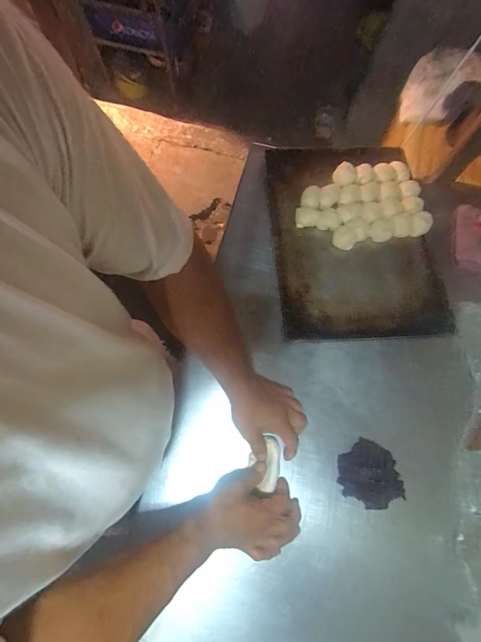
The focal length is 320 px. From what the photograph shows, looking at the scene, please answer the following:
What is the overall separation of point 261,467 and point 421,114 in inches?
49.96

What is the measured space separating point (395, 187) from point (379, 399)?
0.446 metres

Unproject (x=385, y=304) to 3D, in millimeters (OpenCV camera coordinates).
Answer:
(283, -31, 617)

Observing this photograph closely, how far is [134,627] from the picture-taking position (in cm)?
30.3

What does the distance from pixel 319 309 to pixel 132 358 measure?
0.413 meters

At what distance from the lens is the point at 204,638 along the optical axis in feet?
1.488

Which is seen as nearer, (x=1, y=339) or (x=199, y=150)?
(x=1, y=339)

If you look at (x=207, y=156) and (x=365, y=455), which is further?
(x=207, y=156)

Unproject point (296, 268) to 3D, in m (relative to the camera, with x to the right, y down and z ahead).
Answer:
(0.114, -0.106, 0.636)

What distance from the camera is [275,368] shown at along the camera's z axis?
1.837ft

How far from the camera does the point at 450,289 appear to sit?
621 millimetres

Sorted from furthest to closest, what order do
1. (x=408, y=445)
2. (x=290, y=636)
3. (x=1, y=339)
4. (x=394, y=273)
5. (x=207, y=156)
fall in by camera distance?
(x=207, y=156) > (x=394, y=273) > (x=408, y=445) > (x=290, y=636) > (x=1, y=339)

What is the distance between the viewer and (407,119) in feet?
3.644

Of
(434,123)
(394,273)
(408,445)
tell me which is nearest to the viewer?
(408,445)

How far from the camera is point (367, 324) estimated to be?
601mm

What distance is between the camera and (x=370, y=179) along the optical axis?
67.9 cm

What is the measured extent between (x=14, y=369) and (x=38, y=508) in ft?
0.389

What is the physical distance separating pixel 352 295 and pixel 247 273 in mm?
211

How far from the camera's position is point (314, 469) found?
51.8cm

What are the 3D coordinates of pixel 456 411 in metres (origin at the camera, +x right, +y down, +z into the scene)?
(0.381, 0.160, 0.557)

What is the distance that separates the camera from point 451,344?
22.81 inches

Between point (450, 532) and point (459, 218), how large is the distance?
1.904 ft

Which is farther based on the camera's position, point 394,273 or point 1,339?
point 394,273
